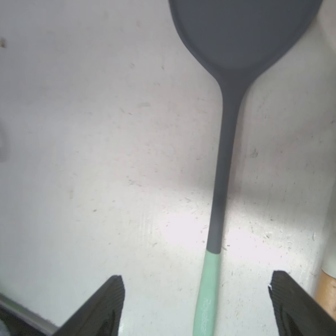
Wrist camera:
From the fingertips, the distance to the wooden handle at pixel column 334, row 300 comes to 0.108 metres.
